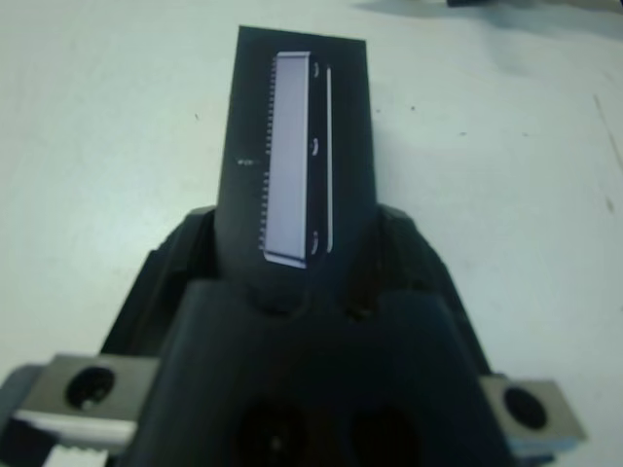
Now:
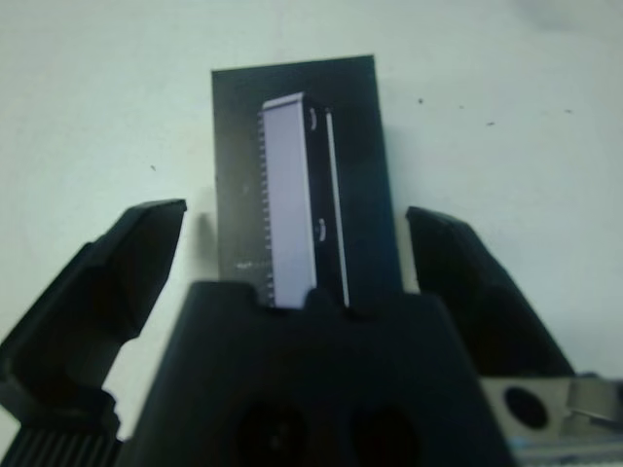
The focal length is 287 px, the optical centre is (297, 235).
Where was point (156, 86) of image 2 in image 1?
[211, 71]
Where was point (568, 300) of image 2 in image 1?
[502, 276]
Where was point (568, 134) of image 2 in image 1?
[519, 157]
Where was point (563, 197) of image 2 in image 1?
[508, 201]
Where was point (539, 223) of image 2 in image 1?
[487, 216]
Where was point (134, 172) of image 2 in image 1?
[183, 130]
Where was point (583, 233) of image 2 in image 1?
[521, 229]
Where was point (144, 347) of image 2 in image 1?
hidden
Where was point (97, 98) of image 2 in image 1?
[164, 72]
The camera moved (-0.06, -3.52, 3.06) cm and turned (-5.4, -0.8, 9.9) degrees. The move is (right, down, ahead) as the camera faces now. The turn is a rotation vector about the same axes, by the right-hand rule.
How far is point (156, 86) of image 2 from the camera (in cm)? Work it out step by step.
Same point in image 1: (211, 71)
Lens distortion: small
Without the rotation = (211, 71) rotated by (5.4, 0.8, -9.9) degrees = (180, 52)
Shift in y = 52 − 86 = -34 px
Pixels from centre = 52 − 235 = -183 px
Depth = (focal length × move down − pixels from centre × move ahead) ÷ shift = (287 × (-3.52) − (-183) × 3.06) ÷ (-34) = (-1010.24 − (-559.98)) ÷ (-34) = -450.26 ÷ (-34) = 13.2 cm
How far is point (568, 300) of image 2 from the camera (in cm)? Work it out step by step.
Same point in image 1: (502, 276)
Lens distortion: too large to triangulate
Depth ≈ 10.6 cm
